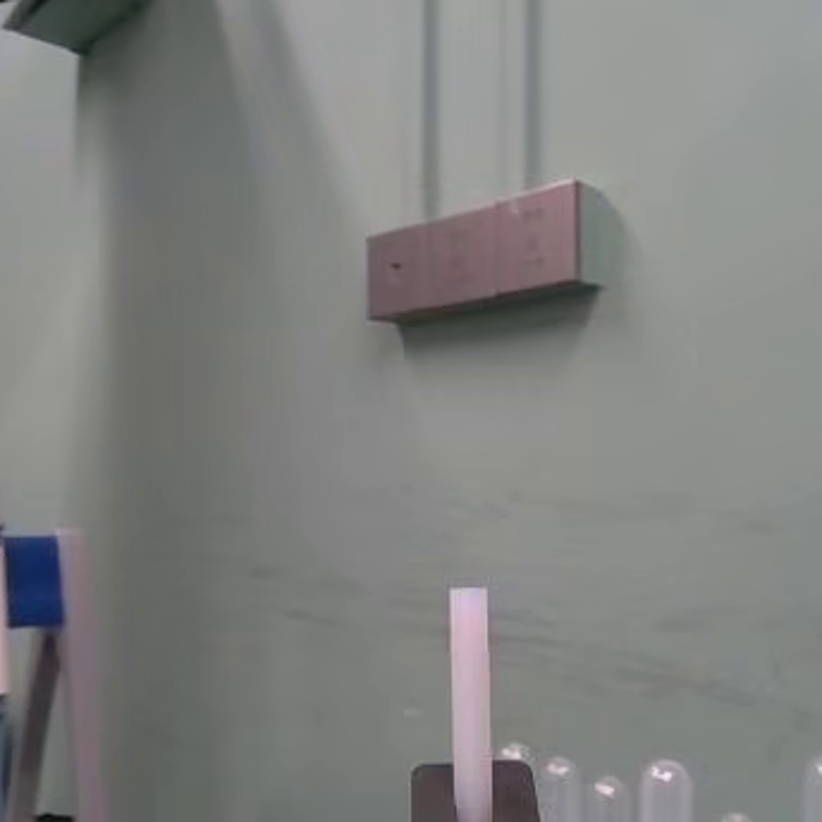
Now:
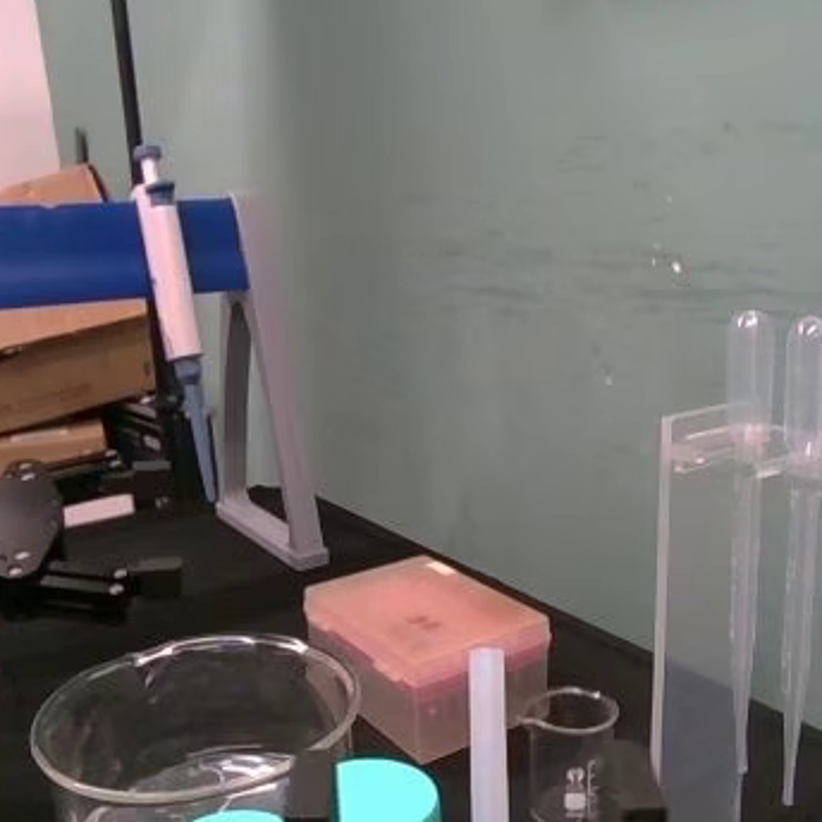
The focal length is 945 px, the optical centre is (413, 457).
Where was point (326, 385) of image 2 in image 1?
[127, 692]
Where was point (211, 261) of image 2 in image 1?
[29, 595]
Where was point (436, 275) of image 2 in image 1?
[249, 595]
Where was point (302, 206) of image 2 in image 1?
[121, 513]
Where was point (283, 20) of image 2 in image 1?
[122, 343]
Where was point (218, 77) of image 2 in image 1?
[52, 382]
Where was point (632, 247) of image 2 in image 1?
[432, 590]
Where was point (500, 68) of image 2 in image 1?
[320, 418]
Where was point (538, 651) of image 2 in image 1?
out of view
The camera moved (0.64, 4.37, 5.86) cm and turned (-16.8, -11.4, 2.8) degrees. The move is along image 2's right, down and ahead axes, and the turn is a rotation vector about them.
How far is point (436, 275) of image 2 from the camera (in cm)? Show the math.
Same point in image 1: (249, 595)
Lens distortion: small
Without the rotation = (249, 595) rotated by (16.8, 11.4, -2.8) degrees = (440, 318)
Shift in y = 318 - 275 = 43 px
Pixels from centre = 318 - 457 = -139 px
Depth = (focal length * move down - pixels from centre * move ahead) / shift = (945 * 4.37 - (-139) * 5.86) / 43 = (4129.65 - (-814.54)) / 43 = 4944.19 / 43 = 115.0 cm
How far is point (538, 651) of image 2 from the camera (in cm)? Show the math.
Same point in image 1: out of view, so can't triangulate
Depth ≈ 47.6 cm
